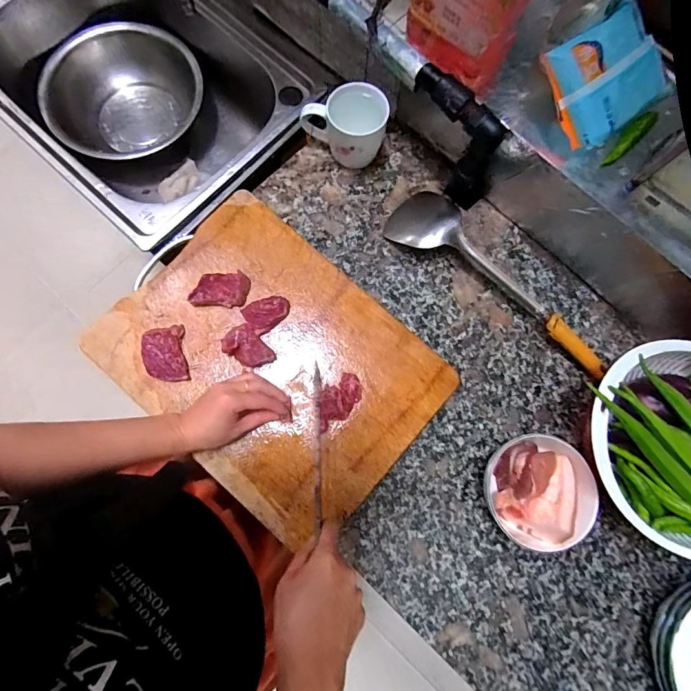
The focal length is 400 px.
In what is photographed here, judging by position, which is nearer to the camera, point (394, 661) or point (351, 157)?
point (351, 157)

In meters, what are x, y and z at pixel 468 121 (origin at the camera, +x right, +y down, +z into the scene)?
(0.142, -0.258, 0.463)

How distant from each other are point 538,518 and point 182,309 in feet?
1.624

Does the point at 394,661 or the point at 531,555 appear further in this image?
the point at 394,661

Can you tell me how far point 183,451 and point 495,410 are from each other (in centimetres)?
38.7

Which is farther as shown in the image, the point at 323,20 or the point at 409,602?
the point at 323,20

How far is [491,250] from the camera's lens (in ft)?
1.870

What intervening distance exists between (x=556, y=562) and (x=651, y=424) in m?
0.210

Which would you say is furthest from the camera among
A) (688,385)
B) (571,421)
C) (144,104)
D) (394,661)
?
(394,661)

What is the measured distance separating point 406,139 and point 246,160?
237 mm

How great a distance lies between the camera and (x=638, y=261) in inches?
22.39

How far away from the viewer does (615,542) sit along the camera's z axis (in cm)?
50.4

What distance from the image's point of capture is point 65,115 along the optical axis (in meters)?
0.741

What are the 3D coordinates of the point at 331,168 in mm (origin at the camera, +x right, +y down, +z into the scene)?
(-20, -254, 579)

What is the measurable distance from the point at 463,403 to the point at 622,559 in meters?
0.270

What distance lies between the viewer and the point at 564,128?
1.443ft

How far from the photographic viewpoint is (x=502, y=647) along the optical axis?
18.81 inches

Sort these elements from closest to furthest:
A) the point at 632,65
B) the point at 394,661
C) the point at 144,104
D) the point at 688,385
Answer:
1. the point at 632,65
2. the point at 688,385
3. the point at 144,104
4. the point at 394,661

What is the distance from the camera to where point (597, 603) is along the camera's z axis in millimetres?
490

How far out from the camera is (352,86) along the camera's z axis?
20.50 inches

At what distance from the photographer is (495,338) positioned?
1.796ft

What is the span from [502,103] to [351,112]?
183mm

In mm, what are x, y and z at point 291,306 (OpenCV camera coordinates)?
(-70, -50, 520)
